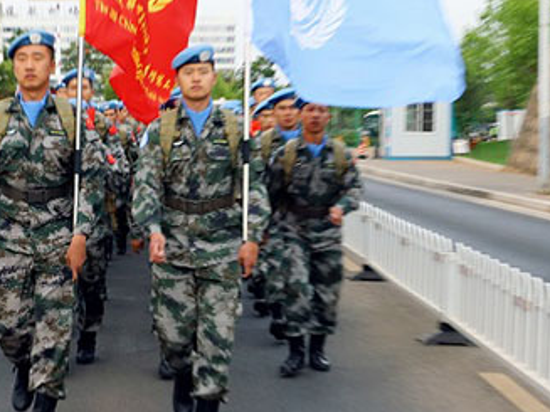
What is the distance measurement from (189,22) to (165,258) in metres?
3.09

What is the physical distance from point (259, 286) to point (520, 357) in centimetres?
273

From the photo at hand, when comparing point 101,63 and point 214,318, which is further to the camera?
point 101,63

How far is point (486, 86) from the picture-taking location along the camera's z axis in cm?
6552

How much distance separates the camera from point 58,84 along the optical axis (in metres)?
7.76

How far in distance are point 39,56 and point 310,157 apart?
231 cm

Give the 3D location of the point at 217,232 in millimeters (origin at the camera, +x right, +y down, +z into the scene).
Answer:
(-291, 132, 4950)

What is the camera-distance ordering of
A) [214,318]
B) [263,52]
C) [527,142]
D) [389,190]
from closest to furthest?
[214,318] < [263,52] < [389,190] < [527,142]

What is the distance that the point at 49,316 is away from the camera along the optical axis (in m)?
4.80

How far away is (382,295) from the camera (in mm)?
9595

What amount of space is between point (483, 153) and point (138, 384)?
44.3m

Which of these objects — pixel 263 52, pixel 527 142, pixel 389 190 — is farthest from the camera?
pixel 527 142

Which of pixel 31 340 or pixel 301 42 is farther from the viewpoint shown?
pixel 301 42

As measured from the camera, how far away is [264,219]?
515 centimetres

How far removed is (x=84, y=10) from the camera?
16.7ft

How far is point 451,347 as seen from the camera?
286 inches

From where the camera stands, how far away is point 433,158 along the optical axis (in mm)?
44885

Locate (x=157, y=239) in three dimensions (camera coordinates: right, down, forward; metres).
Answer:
(-0.57, 0.16, 4.75)

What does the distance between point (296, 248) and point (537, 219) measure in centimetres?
1230

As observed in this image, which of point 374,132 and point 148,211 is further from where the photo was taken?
point 374,132

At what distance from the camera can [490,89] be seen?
207ft

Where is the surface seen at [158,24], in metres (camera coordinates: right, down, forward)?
(-0.81, -1.27, 6.77)

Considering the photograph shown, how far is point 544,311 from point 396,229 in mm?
3645
